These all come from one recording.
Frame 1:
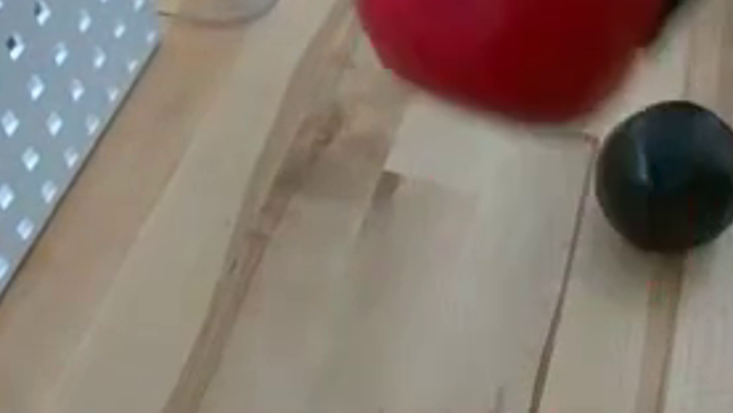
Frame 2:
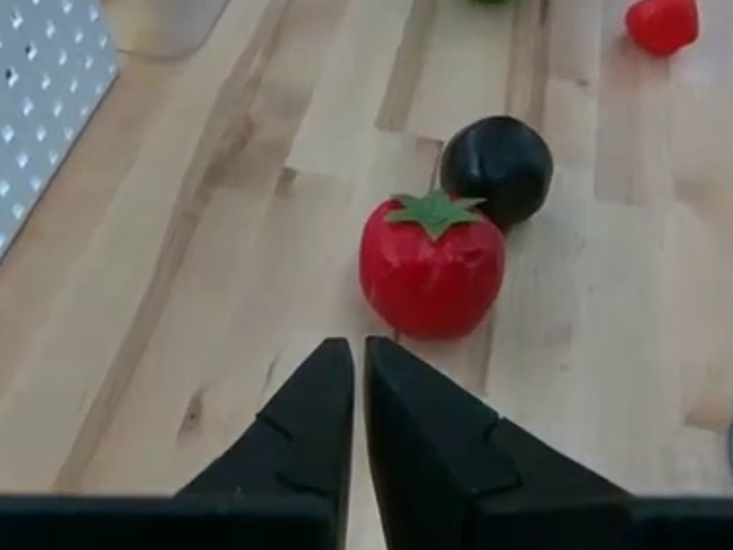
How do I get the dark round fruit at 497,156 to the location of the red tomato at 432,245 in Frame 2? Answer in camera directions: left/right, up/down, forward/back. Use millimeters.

42 mm to the left, 44 mm down, 46 mm back

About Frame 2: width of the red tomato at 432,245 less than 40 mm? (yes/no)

no

